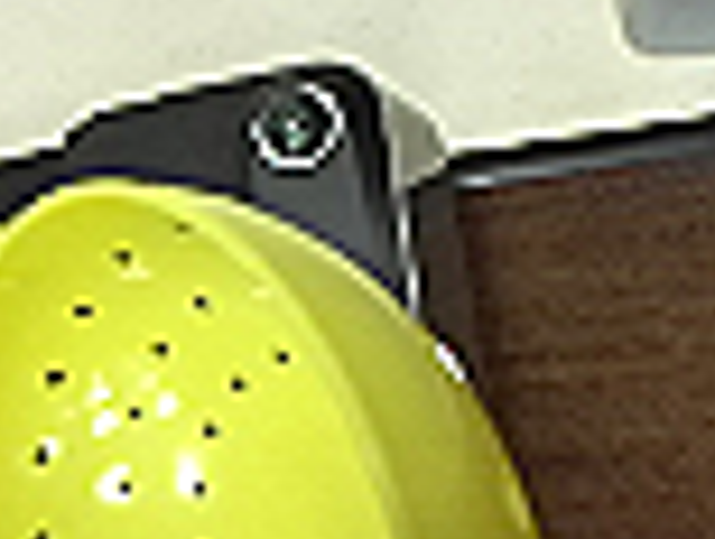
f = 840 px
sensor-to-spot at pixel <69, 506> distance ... 0.207 meters
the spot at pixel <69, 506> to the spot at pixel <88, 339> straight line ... 0.042 meters
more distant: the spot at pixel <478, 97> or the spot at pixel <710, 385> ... the spot at pixel <478, 97>
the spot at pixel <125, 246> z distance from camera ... 0.193 meters
